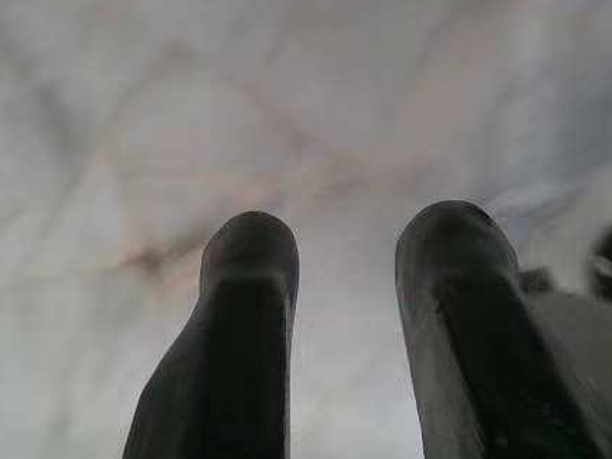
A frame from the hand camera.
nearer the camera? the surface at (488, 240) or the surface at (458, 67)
The surface at (488, 240).
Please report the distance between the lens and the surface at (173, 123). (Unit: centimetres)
62.1 cm.
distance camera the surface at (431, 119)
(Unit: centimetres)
60.6 cm.
